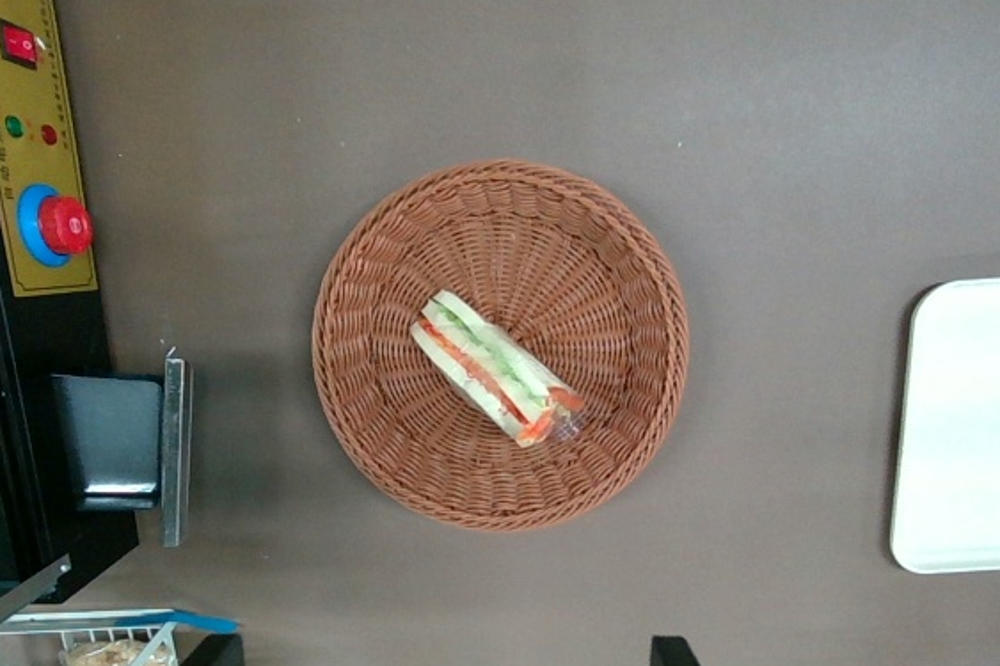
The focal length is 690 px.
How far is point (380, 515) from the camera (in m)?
0.641
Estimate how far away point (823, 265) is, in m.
0.564
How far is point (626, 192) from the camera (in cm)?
55.2
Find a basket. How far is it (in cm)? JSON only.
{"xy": [393, 258], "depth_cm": 55.3}
